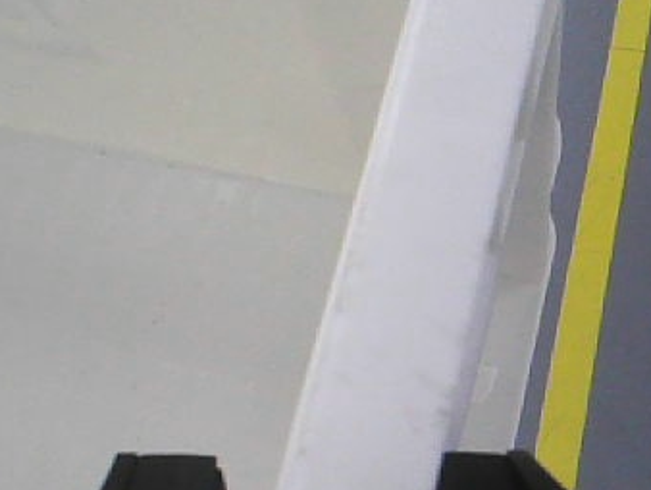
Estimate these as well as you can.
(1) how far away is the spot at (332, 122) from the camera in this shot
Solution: Its depth is about 35.5 centimeters.
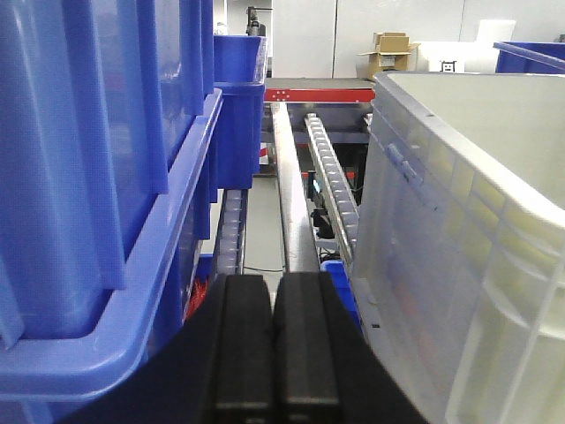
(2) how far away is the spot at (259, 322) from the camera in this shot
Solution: Its depth is about 9.4 centimeters.
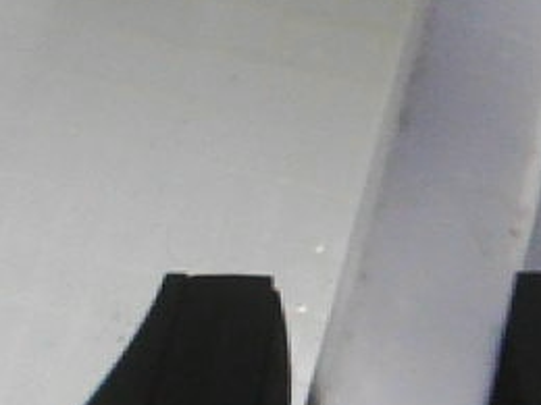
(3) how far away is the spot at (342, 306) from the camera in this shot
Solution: Its depth is about 10.7 centimeters.
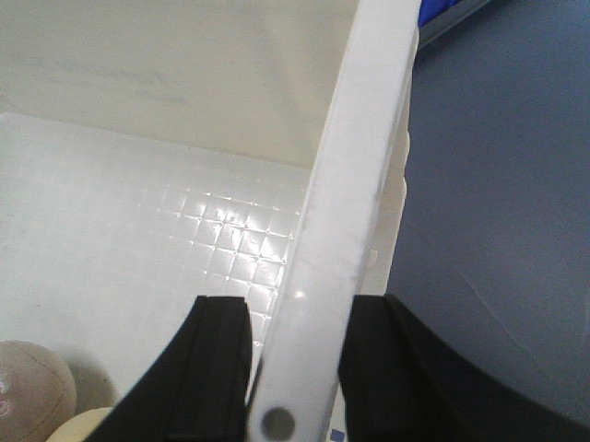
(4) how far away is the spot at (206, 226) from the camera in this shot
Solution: Its depth is about 34.4 centimeters.
